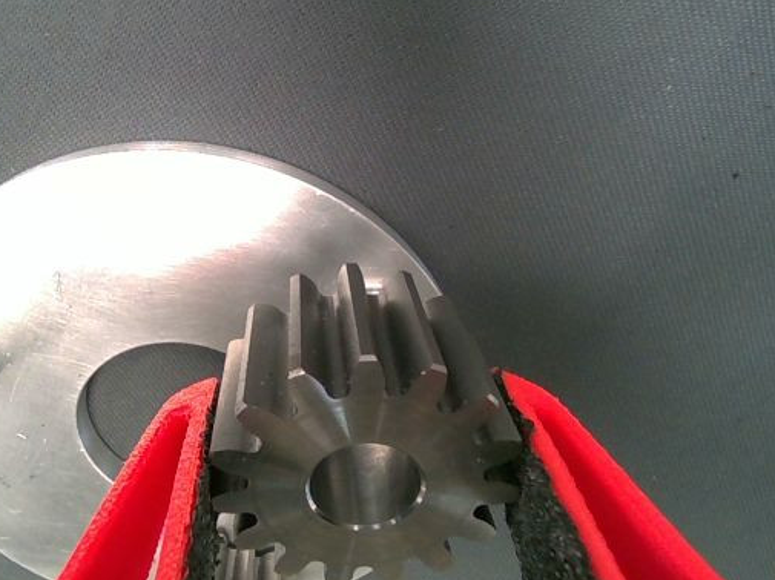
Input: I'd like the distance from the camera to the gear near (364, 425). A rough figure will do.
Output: 7cm
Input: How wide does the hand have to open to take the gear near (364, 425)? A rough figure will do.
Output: 4cm
